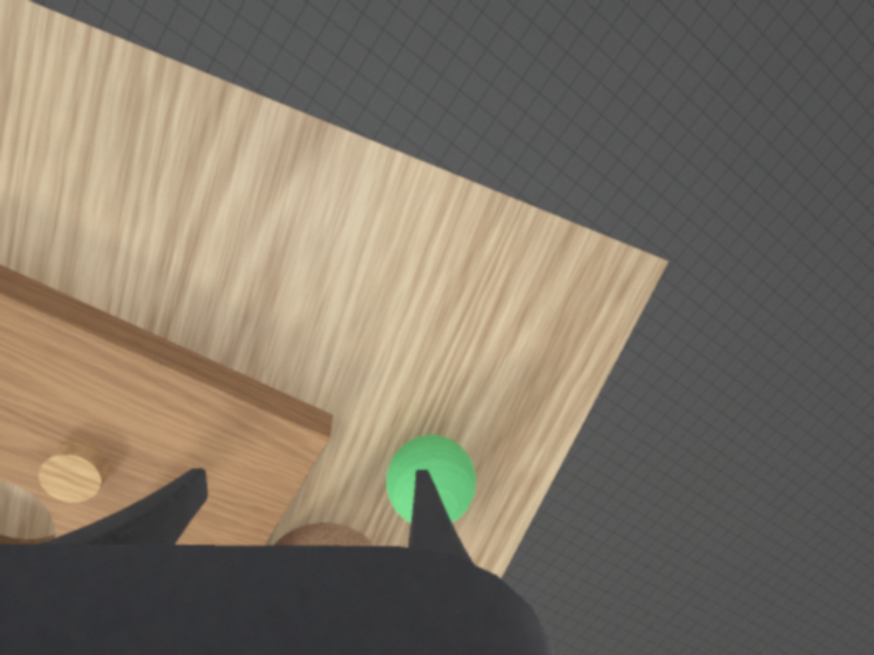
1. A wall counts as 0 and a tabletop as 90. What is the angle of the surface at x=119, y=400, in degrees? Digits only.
90
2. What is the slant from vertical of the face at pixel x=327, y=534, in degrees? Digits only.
7
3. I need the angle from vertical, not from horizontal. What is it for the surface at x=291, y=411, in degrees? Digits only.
0
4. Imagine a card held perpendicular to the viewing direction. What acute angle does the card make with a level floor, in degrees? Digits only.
22
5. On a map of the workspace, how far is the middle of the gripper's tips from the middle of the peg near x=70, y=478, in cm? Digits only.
11
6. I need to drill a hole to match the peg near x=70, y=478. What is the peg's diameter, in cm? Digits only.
2
